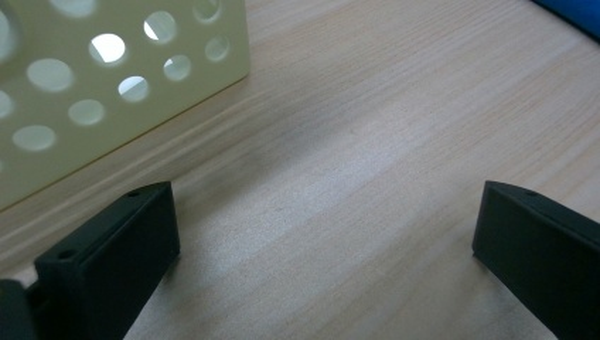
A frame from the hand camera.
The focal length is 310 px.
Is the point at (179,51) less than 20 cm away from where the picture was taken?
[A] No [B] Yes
B
